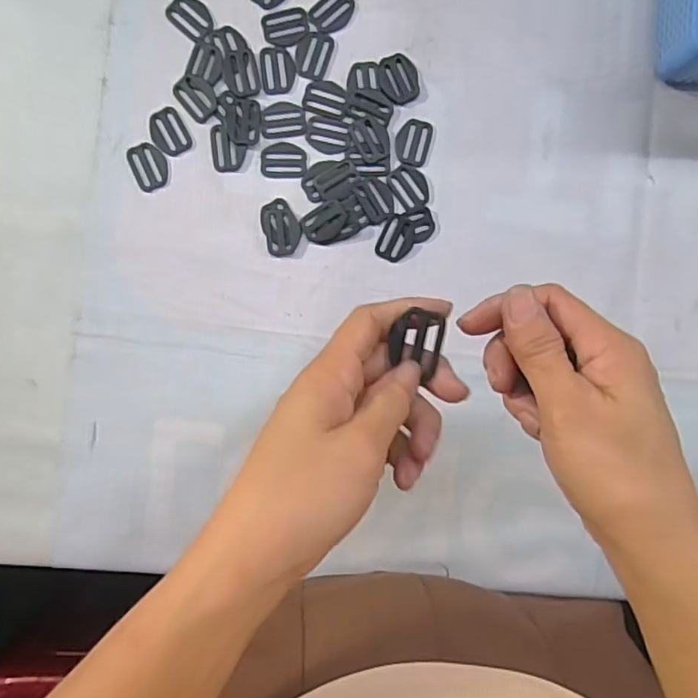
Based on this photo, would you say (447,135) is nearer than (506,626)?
No

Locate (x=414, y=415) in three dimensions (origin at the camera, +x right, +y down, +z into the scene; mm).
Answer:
(29, 30, 258)

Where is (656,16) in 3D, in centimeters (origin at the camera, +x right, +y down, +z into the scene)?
(21.9, -23.6, 40.6)

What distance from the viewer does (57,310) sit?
1.331 feet

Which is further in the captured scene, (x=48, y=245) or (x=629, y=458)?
(x=48, y=245)

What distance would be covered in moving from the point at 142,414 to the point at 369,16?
0.324 meters

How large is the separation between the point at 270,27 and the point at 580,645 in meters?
0.443

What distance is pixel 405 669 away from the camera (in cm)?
28.4

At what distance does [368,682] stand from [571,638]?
0.136m

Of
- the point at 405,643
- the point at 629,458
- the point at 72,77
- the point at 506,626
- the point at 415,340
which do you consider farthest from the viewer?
the point at 72,77

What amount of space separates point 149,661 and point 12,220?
0.330m

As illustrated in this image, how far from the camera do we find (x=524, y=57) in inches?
16.01

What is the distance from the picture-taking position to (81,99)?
402 mm

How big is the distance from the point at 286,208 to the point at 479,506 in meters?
0.256

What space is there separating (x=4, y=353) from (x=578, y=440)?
0.379 metres

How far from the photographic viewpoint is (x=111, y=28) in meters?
0.401

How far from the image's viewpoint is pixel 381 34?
404mm

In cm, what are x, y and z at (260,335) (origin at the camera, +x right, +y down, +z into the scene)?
(-6.4, -1.0, 42.0)

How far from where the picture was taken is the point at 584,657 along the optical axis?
322mm

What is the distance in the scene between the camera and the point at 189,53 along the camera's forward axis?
0.401m

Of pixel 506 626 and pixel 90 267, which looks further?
pixel 90 267

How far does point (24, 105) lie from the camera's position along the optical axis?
1.313ft

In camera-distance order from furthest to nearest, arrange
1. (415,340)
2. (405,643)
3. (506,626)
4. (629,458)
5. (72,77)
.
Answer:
1. (72,77)
2. (506,626)
3. (405,643)
4. (415,340)
5. (629,458)
